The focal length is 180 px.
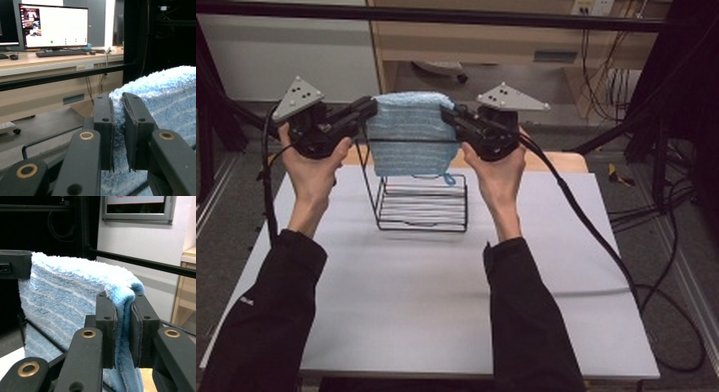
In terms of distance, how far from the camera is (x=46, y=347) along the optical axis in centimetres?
19.0

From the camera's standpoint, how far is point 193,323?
1.696m

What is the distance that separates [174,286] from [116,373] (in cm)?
136.4

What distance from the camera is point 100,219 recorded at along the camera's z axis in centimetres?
157.0

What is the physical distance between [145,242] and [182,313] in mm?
726

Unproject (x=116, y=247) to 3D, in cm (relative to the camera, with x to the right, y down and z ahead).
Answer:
(16.4, -40.7, 156.1)

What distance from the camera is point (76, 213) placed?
1.342 meters

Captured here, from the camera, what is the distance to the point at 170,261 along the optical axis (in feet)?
4.201

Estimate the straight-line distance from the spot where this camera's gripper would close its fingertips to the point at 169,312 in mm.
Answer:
1442

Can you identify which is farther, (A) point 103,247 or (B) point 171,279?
(A) point 103,247

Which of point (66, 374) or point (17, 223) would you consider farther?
point (17, 223)

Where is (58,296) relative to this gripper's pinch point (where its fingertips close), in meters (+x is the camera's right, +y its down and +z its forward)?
(-0.048, -0.004, 0.052)

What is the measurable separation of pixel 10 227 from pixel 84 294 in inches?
49.38

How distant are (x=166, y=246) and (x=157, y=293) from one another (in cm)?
39.0

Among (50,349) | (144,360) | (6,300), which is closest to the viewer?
(144,360)

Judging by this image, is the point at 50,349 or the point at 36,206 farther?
the point at 36,206

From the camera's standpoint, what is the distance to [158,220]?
1221 millimetres

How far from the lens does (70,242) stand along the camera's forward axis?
150.7 cm

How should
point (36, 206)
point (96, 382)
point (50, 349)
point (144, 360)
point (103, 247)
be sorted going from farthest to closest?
1. point (103, 247)
2. point (36, 206)
3. point (50, 349)
4. point (144, 360)
5. point (96, 382)

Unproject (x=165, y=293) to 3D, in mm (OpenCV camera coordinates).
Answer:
(540, -3, 1402)

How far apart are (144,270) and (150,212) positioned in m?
0.444

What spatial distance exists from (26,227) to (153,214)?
2.928 feet

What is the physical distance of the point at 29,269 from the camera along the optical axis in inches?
6.89

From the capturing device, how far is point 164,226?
4.024ft

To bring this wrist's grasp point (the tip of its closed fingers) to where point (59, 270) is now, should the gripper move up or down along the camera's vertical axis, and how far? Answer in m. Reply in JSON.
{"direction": "up", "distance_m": 0.026}

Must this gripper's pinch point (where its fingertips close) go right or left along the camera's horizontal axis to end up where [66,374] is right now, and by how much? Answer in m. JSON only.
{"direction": "left", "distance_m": 0.021}

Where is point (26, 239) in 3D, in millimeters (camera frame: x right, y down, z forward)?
(-504, -385, 1268)
